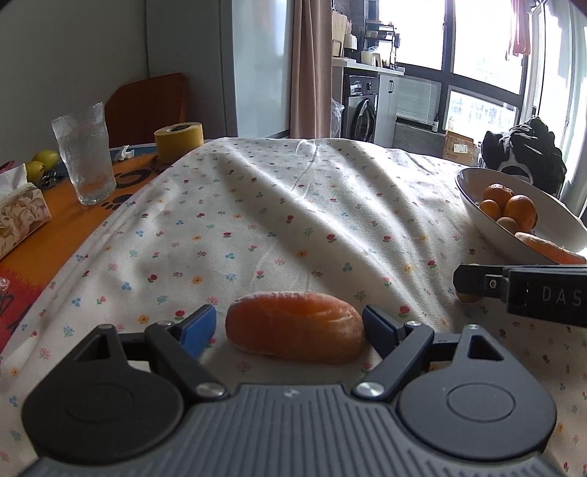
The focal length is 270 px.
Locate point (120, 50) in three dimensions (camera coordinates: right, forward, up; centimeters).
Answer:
(-71.4, 76.1, 82.0)

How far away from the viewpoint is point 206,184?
29.9 centimetres

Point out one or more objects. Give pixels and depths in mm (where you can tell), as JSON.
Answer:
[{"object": "bumpy glass", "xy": [84, 161]}, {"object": "flowery cloth", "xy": [294, 220], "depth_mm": 228}, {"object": "tissue box", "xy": [20, 217]}]

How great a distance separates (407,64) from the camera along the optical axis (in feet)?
6.831

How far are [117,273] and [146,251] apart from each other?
3.3cm

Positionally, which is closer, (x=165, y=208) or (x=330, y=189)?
(x=165, y=208)

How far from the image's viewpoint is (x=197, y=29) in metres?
0.700

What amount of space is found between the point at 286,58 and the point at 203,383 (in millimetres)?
1162

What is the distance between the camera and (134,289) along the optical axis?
17.2 cm

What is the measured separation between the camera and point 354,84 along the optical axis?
1.435 meters

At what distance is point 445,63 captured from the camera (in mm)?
1851

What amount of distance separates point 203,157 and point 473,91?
273.0 cm

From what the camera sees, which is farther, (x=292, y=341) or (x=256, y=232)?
(x=256, y=232)

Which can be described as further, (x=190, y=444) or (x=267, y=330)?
(x=267, y=330)

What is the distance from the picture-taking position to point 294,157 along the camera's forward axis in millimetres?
384

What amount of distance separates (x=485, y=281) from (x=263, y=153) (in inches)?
13.70

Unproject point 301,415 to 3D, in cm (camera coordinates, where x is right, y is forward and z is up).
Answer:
(0.3, 4.9, -3.6)

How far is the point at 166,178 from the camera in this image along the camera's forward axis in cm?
30.4
